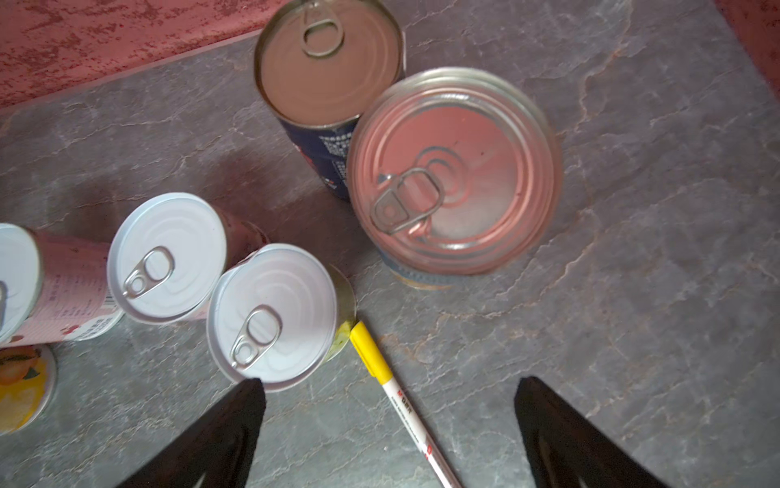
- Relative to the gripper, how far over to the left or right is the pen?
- 0.018 metres to the left
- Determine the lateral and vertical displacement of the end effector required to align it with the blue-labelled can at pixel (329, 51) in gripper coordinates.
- 0.029 metres to the left, then 0.104 metres up
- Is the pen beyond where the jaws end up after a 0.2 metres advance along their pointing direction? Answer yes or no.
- No
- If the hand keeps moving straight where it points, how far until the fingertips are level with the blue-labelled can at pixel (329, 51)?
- Roughly 0.093 metres
